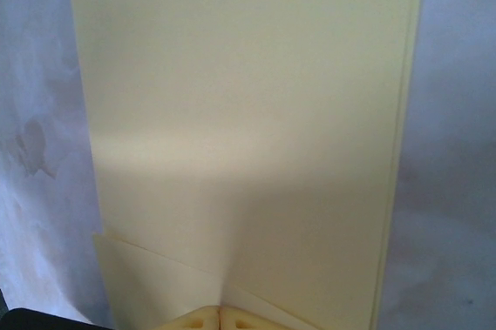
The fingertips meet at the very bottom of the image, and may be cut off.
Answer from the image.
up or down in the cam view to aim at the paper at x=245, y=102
up
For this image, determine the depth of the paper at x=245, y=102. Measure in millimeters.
73 mm
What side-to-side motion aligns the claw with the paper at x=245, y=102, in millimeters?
5 mm to the right
